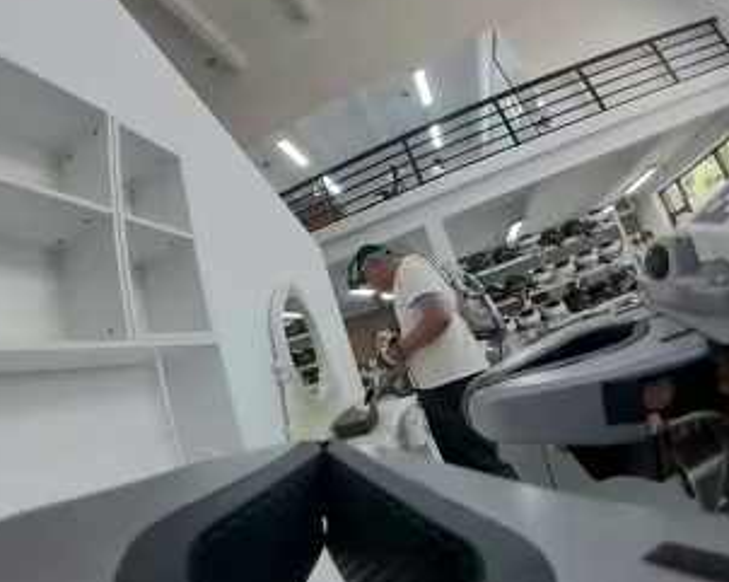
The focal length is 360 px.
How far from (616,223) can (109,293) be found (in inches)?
211.53

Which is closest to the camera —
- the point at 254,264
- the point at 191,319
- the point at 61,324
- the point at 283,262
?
the point at 61,324

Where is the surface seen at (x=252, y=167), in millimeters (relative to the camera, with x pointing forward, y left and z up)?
(2432, 792, 884)

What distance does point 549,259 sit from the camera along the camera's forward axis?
4.859 m

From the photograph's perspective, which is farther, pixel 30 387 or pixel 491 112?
pixel 491 112

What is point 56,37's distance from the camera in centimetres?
89.5

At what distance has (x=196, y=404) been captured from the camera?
996 millimetres

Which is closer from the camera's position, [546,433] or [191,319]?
[546,433]

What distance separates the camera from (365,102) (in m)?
5.335

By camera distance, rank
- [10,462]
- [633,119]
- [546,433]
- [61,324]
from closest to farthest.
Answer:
[546,433] → [10,462] → [61,324] → [633,119]

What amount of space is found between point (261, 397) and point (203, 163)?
1.262m

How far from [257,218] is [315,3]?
418.6 cm

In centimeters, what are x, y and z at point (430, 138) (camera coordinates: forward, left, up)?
(520.1, -102.7, 225.9)

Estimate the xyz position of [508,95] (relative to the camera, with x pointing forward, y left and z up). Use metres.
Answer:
(4.940, -2.209, 2.879)

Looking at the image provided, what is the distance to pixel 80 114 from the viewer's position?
0.727 meters

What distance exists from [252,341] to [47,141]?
1177 millimetres

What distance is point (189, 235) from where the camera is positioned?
3.277ft

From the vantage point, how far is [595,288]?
437.4 centimetres

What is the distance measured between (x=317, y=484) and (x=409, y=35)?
615.5 cm

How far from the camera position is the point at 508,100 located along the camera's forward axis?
16.520 feet

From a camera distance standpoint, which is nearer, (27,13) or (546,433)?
(546,433)

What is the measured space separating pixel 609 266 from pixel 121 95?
5158mm

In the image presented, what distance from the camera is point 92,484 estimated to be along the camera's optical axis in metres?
0.692
